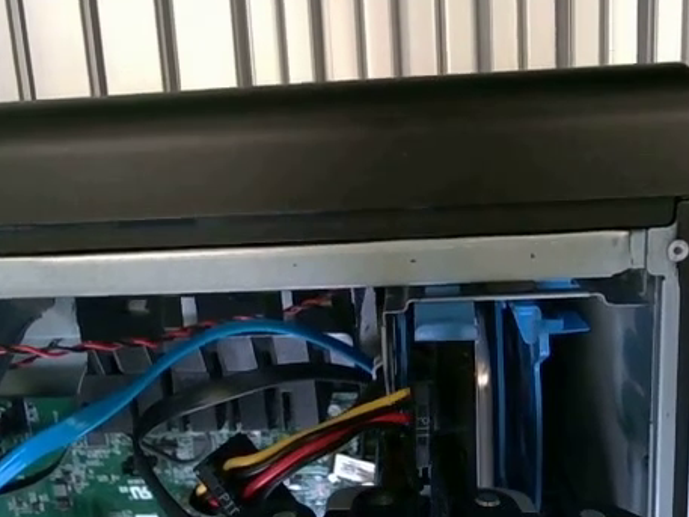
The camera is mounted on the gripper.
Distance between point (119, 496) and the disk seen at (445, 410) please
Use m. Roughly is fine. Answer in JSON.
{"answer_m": 0.25}
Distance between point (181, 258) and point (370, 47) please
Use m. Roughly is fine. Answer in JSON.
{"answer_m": 0.19}
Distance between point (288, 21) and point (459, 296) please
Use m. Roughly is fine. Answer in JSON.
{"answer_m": 0.20}
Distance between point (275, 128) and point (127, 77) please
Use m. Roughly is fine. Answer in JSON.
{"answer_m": 0.21}
